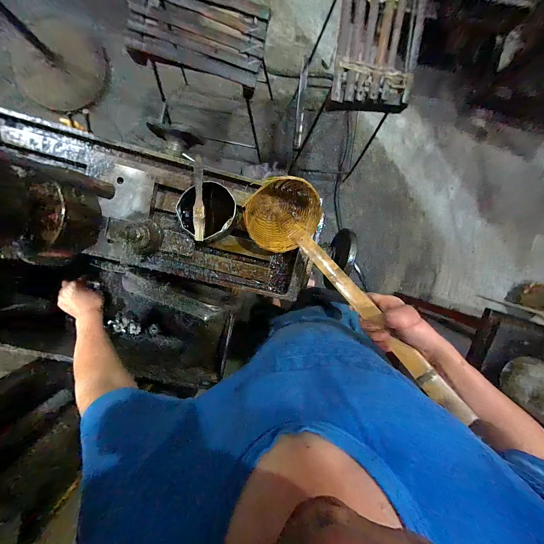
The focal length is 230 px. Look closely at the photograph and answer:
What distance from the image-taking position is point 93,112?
126.9cm

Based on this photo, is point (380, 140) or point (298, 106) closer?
point (298, 106)

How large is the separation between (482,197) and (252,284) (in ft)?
5.973

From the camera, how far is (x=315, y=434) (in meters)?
0.209

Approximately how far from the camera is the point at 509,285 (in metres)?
1.535

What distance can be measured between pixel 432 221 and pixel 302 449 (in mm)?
1684

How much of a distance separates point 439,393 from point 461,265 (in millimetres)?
1494

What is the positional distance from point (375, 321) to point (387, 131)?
1.439m

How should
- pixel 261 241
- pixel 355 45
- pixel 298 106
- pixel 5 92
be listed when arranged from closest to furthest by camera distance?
pixel 261 241 < pixel 355 45 < pixel 298 106 < pixel 5 92

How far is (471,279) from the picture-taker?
55.20 inches

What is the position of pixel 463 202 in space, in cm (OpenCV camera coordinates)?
(122.9, -44.4, 146.4)

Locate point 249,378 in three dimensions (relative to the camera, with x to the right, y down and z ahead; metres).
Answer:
(-0.034, 0.159, 0.341)

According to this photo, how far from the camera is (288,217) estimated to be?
18.88 inches

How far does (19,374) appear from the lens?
16.18 inches

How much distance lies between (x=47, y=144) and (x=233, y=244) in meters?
0.414

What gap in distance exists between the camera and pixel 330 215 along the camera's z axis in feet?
4.511

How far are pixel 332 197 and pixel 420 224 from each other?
2.041 feet

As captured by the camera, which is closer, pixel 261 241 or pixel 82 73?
pixel 261 241

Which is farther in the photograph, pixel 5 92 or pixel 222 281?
pixel 5 92

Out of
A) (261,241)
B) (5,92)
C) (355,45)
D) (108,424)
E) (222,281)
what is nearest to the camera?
(108,424)

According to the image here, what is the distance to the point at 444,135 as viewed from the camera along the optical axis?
1314 millimetres

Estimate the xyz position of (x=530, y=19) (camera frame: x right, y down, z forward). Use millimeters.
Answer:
(1266, -1233, 1117)

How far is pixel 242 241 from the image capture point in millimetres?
488
